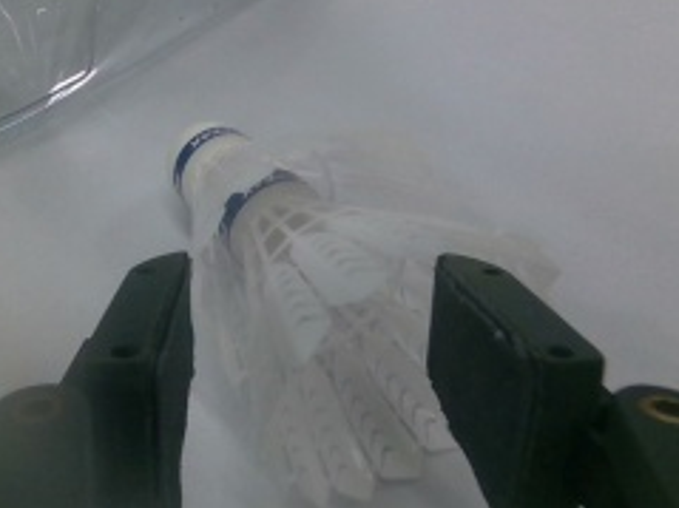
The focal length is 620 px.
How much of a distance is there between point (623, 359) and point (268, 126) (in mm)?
123

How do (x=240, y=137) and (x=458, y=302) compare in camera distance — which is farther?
(x=240, y=137)

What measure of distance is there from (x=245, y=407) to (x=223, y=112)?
0.107 meters

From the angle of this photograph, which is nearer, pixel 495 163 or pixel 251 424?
pixel 251 424

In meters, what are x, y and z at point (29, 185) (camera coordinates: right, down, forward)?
(-0.104, -0.023, 0.195)

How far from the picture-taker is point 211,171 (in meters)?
0.170

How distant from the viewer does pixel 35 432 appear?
61 mm

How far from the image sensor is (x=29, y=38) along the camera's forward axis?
0.245 metres

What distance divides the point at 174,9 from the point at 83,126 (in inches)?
2.72

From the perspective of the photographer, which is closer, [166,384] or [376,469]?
[166,384]

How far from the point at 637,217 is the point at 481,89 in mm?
63

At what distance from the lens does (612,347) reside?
151 mm

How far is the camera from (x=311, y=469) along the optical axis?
137mm

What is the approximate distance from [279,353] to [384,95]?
0.109 metres

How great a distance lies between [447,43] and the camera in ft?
0.718

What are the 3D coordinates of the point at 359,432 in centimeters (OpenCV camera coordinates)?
(0.4, 4.1, 14.1)

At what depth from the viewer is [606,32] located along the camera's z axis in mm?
215

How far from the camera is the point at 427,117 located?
0.655 feet

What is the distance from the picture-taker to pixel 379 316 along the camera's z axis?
14.6cm

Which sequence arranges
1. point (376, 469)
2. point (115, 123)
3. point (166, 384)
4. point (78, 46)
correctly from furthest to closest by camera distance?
point (78, 46), point (115, 123), point (376, 469), point (166, 384)

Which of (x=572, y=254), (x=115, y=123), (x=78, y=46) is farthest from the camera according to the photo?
(x=78, y=46)

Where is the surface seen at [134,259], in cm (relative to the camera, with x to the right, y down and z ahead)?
(-6.0, 0.2, 17.5)

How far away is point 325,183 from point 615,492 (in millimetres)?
121
